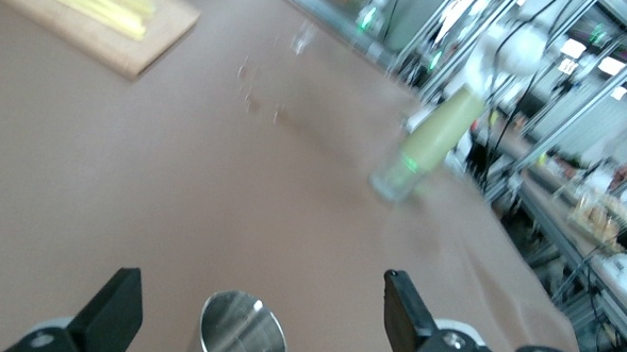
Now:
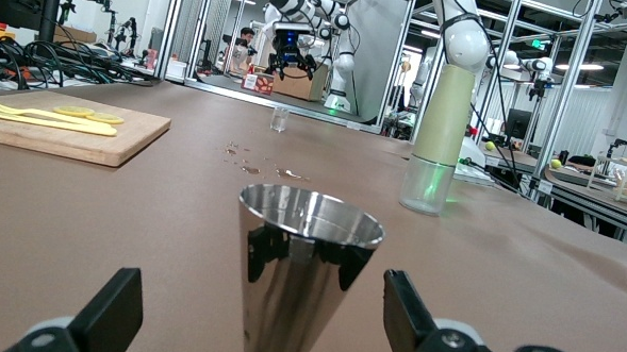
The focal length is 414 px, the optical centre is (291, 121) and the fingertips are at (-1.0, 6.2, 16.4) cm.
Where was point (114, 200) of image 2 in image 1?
[124, 124]
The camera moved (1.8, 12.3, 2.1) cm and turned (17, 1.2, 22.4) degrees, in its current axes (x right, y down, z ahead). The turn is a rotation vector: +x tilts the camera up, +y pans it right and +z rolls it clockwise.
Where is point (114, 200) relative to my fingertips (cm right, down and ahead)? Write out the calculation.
Same point in image 1: (124, 124)
Lens distortion: small
With the camera's turn undone = (124, 124) rotated by (-17, -1.2, -22.4) degrees = (141, 321)
Shift in y = 321 − 200 = 121 px
Pixels from centre = 321 − 121 = 200 px
Depth = (focal length × move down − pixels from centre × move ahead) ÷ shift = (414 × 12.3 − 200 × 2.1) ÷ 121 = (5092.2 − 420) ÷ 121 = 4672.2 ÷ 121 = 38.6 cm
Right of the camera = (x − centre x) × depth ÷ focal length = (114 − 291) × 38.6 ÷ 414 = -16.5 cm
Down from the camera = (y − centre y) × depth ÷ focal length = (200 − 121) × 38.6 ÷ 414 = 7.4 cm
Offset = (right, down, depth) − fingertips = (-16.5, 7.4, 38.6) − (-1.0, 6.2, 16.4) = (-15.5, 1.2, 22.2) cm
Would the fingertips close on that exact spot? no
